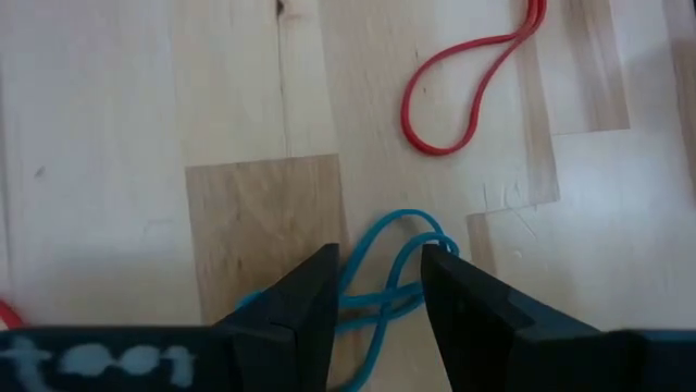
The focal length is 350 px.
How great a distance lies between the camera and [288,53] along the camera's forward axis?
0.361 ft

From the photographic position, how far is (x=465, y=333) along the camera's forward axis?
0.076m

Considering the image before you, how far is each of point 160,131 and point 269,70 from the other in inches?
1.43

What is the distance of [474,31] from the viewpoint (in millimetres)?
129

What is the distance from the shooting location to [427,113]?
121 millimetres

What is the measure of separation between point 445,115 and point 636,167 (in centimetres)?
9.1

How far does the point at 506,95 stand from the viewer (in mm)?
131

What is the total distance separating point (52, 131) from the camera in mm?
91

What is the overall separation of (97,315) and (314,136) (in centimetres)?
7.6

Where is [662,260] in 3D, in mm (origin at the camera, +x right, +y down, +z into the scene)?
(131, 26, 146)

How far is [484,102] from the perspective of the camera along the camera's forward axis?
0.420ft

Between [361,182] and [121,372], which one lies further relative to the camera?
[361,182]

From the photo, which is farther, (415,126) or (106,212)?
(415,126)

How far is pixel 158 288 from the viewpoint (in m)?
0.095

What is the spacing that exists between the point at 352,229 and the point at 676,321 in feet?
0.475

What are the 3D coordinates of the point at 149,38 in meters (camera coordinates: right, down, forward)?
(-0.057, -0.046, 0.099)

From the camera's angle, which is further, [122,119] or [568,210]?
[568,210]

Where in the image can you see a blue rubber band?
(383, 267)
